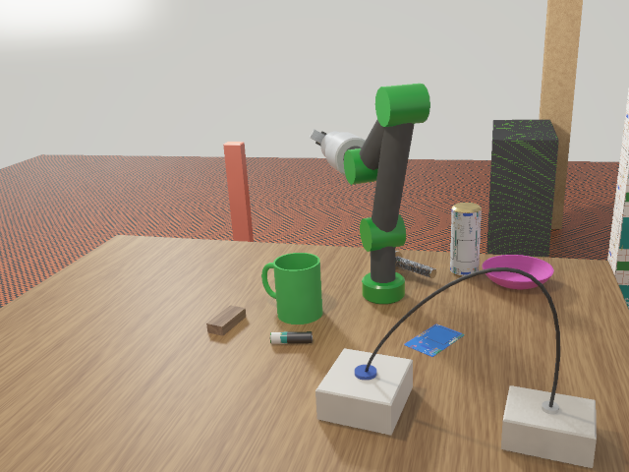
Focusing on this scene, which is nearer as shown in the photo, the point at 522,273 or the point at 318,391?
the point at 522,273

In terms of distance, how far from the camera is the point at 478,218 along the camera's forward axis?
3.690ft

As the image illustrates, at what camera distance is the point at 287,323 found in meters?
1.030

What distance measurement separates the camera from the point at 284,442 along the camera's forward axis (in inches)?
29.53

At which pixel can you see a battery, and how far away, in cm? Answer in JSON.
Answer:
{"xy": [291, 337], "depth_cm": 95.8}

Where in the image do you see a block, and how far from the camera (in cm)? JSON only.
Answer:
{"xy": [226, 320], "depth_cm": 101.7}

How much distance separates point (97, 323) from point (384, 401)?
56.8 centimetres

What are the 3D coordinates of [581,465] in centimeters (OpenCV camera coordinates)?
(29.6, 25.4, 68.3)

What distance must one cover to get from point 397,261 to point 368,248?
0.157 metres

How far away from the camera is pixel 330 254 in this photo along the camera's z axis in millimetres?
1308

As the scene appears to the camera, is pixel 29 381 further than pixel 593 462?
Yes

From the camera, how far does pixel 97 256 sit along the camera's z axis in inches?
53.90

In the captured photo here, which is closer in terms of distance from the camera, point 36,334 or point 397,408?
point 397,408

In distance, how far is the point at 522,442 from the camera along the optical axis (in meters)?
0.702

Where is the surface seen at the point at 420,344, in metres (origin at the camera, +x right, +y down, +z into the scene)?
(0.162, 0.166, 0.944)

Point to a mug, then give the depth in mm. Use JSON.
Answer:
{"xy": [296, 287], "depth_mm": 1001}

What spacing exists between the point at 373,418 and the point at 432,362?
0.182 metres

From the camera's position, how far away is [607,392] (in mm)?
808

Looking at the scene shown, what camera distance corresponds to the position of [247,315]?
3.500 ft

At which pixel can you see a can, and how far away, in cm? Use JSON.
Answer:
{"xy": [465, 238], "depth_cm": 113.3}

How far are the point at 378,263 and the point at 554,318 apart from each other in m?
0.449
